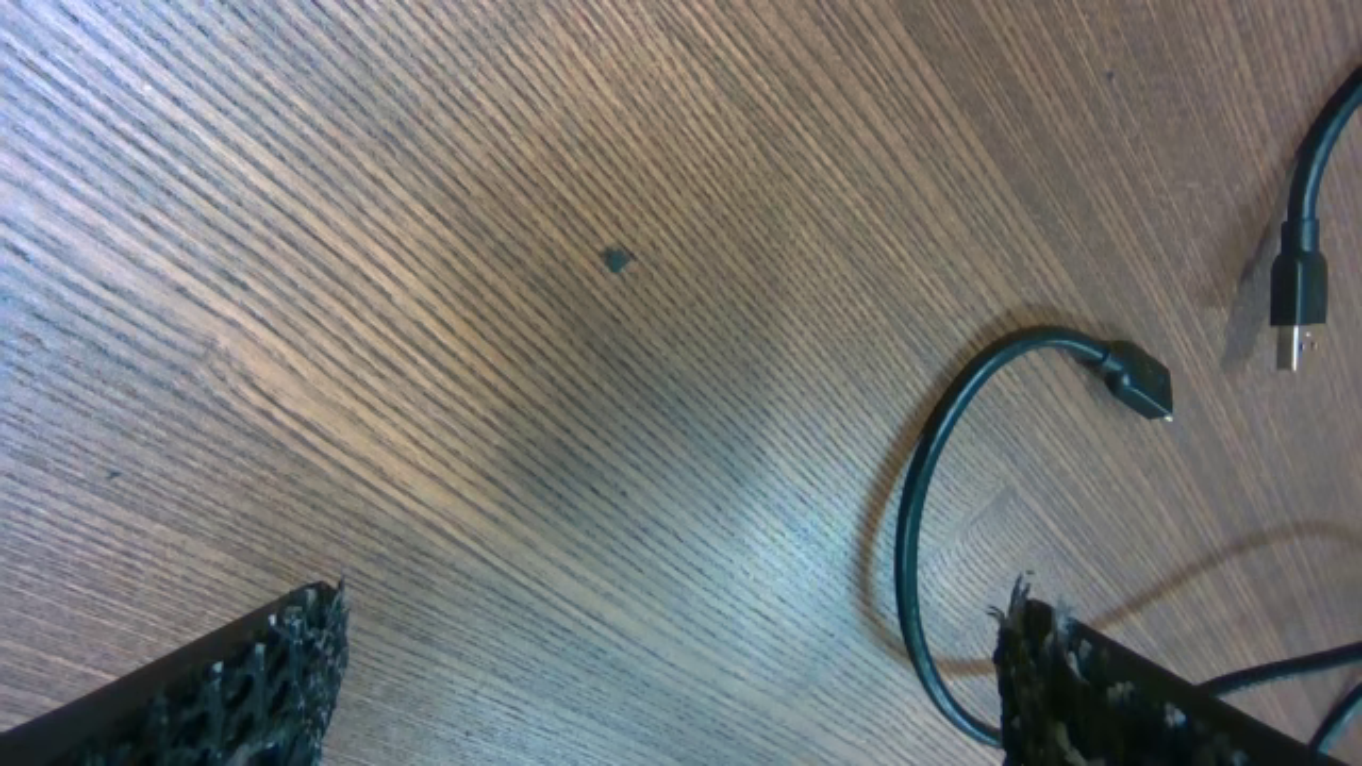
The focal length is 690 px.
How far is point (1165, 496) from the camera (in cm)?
22.0
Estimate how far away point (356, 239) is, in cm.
11.6
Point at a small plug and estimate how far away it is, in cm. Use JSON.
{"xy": [1137, 379], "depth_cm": 18.5}
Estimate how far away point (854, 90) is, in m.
0.137
